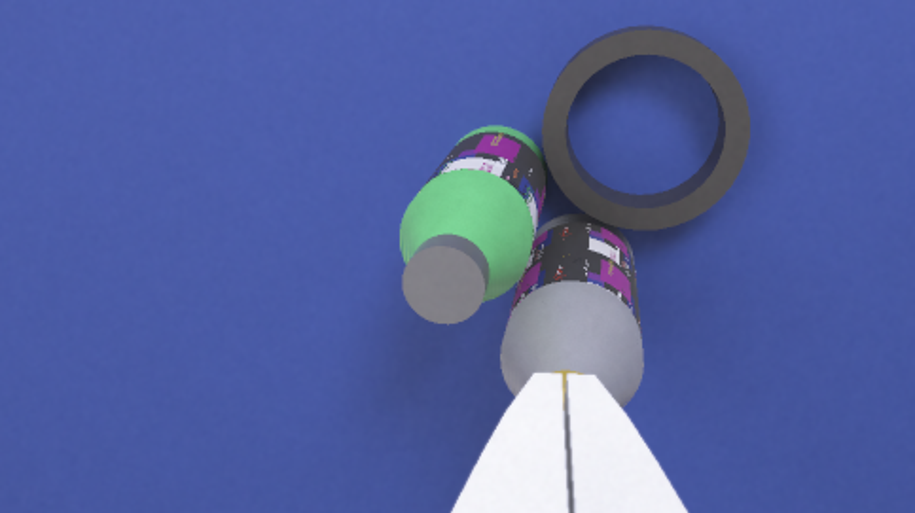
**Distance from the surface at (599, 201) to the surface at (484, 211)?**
approx. 4.2 in

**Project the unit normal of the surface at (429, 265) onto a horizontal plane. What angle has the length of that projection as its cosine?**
approx. 90 degrees

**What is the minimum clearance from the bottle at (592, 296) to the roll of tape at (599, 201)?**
approx. 0.2 in

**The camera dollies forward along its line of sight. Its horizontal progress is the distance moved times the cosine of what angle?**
approx. 67 degrees

